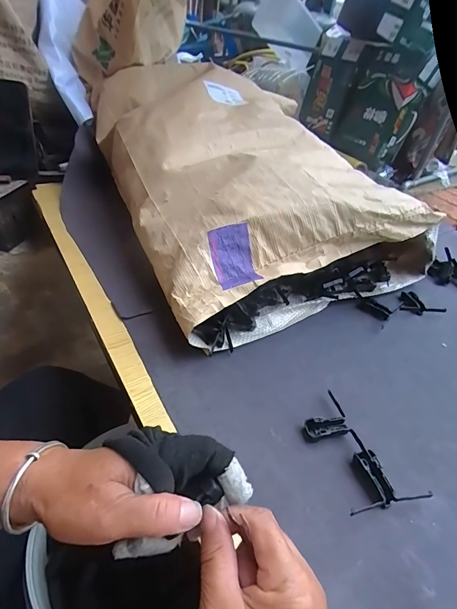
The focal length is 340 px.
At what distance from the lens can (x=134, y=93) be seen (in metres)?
0.677

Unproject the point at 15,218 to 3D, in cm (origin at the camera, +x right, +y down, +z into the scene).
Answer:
(-41.9, -16.9, 67.6)

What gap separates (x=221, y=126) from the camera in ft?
1.929

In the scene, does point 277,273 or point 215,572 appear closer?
point 215,572

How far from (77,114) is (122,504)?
2.473ft

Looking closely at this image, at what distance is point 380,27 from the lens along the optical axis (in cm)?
118.2

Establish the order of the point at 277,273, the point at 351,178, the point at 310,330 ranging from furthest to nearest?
the point at 351,178 > the point at 310,330 > the point at 277,273

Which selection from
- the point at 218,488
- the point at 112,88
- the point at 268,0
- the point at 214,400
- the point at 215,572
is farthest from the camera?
the point at 268,0

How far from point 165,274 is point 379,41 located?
1.355 metres

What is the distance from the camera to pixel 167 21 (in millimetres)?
814

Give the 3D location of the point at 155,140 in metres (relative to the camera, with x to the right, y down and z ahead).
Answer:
(-0.118, -0.264, 0.553)

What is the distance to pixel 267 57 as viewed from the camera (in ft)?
6.153

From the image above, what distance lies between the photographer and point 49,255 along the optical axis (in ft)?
2.326

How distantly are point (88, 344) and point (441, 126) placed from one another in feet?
4.586

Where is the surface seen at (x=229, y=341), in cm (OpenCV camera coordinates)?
(0.2, 4.7, 43.1)

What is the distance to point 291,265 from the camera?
442 millimetres

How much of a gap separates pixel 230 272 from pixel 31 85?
1.924ft

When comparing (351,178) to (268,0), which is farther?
(268,0)

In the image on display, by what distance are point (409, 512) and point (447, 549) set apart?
0.035m

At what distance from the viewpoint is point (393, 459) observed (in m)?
0.352

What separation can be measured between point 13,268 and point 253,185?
1.725 feet

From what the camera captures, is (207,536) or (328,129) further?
(328,129)

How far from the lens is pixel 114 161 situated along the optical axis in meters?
0.644
